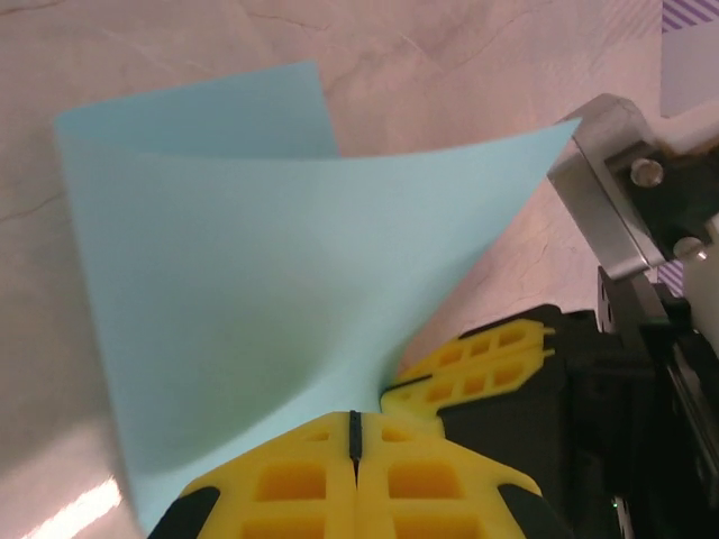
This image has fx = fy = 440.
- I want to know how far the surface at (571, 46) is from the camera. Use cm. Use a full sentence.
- Along the camera's viewing axis, the surface at (571, 46) is 26.8 centimeters out.
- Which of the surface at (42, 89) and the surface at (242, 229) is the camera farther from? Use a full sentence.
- Of the surface at (42, 89) and the surface at (242, 229), the more distant from the viewpoint is the surface at (242, 229).
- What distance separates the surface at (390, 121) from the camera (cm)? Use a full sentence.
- In this image, the depth of the surface at (390, 121) is roughly 15.6 centimeters.
